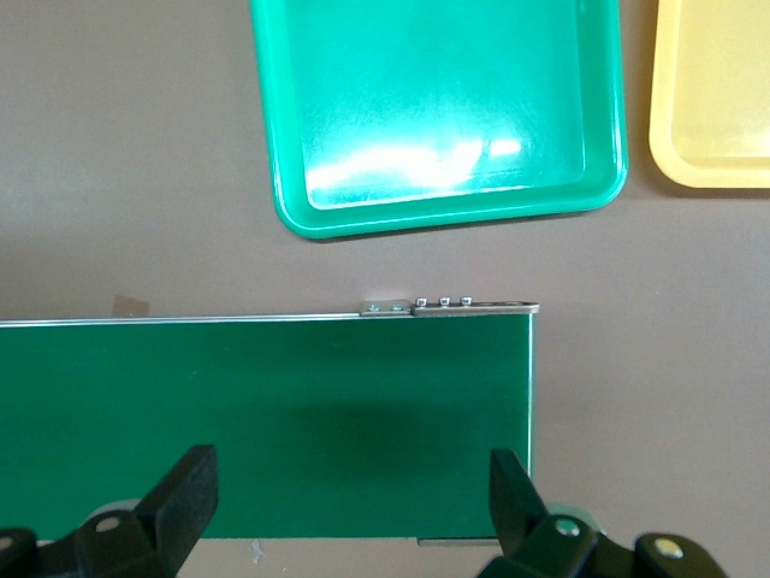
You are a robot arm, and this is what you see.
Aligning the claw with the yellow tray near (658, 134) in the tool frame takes 200 mm to the right and 149 mm up.
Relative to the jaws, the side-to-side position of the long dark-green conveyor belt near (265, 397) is 68 mm to the left.
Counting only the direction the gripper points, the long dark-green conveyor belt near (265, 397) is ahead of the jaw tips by 137 mm.
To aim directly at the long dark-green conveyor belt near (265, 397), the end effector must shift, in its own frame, down.
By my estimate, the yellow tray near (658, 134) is 319 mm from the camera.
